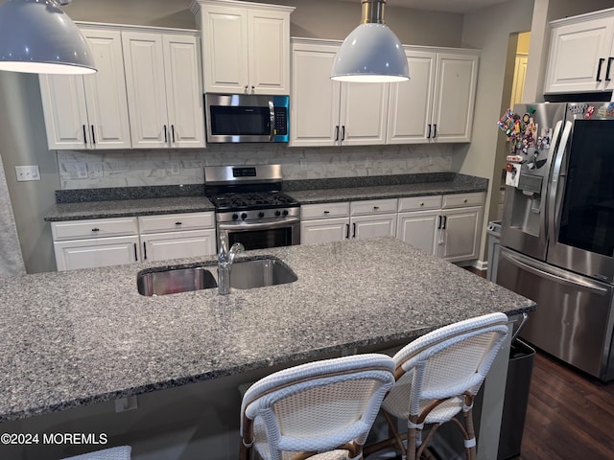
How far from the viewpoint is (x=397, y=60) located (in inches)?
67.6

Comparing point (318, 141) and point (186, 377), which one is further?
point (318, 141)

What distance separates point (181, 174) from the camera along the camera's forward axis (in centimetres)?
382

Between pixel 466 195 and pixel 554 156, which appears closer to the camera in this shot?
pixel 554 156

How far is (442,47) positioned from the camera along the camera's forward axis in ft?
14.1

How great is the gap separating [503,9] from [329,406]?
4.25 metres

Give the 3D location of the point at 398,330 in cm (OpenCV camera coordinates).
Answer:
(31, 34, 144)

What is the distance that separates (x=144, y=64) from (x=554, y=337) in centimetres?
357

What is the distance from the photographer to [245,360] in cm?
124

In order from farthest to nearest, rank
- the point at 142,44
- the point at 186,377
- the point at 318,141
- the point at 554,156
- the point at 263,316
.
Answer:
the point at 318,141, the point at 142,44, the point at 554,156, the point at 263,316, the point at 186,377

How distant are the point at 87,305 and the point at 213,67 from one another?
2364mm

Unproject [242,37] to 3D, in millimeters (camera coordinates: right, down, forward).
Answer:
(-513, -1525, 3355)

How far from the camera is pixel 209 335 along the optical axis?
1.38m

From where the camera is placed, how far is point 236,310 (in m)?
1.56

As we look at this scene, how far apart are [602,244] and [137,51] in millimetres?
3457

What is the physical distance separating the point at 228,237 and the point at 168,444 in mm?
1955

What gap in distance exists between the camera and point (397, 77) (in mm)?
1824

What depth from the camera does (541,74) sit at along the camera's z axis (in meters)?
3.12

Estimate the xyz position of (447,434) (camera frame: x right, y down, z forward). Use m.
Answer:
(0.65, 0.95, 1.97)

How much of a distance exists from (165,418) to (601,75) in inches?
126

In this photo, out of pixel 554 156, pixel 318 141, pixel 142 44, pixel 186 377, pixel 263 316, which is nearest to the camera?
pixel 186 377

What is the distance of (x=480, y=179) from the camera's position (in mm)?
4453
